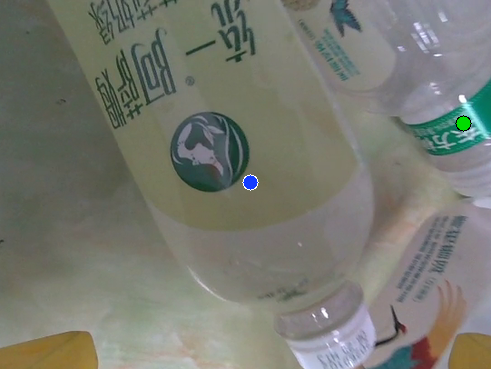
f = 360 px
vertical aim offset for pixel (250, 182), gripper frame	up: 41 millimetres
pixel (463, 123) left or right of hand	right
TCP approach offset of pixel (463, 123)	68 millimetres
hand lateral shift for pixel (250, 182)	left: 5 millimetres
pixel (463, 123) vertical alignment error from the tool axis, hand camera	up: 38 millimetres
